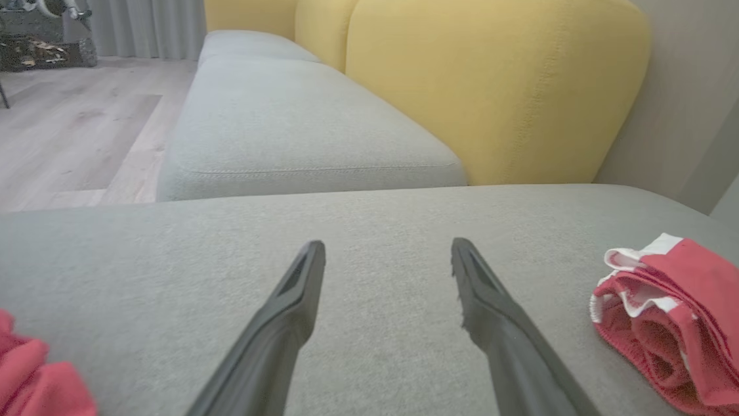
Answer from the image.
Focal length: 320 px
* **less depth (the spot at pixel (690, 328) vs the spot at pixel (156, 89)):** the spot at pixel (690, 328)
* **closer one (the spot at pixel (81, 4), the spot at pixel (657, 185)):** the spot at pixel (657, 185)
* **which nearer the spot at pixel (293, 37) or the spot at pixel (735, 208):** the spot at pixel (735, 208)
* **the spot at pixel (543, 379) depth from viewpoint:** 5.7 centimeters
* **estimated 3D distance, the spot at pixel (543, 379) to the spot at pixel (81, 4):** 362.6 centimeters
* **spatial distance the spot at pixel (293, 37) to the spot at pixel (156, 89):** 102.1 centimeters
